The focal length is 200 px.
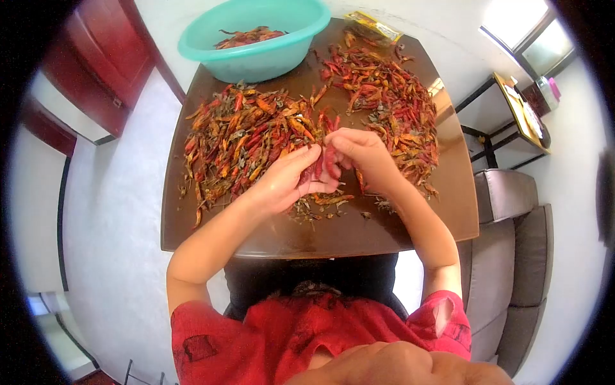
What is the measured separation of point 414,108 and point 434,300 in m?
0.427

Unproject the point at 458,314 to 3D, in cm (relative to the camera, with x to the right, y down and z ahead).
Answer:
(23.0, 18.5, 20.1)

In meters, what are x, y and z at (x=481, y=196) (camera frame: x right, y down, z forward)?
(0.794, 0.001, 0.665)

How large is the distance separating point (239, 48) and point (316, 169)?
0.273m

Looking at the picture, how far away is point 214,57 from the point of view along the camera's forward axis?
0.277m

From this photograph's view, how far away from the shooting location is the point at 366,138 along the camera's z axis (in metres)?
0.276

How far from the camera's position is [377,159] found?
0.276 meters

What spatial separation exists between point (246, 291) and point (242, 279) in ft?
0.126

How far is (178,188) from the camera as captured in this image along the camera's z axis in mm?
335

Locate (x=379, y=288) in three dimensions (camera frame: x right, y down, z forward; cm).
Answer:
(19.0, 26.1, 49.3)

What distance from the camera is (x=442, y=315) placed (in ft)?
0.697

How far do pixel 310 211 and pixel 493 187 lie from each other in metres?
0.877

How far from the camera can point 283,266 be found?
1.582ft

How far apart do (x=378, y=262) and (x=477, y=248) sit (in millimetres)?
674

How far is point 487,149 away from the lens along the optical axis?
49.32 inches

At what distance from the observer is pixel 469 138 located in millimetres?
1339

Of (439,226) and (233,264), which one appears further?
(233,264)

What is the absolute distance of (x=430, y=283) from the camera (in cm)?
31.3

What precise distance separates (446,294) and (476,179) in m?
0.752
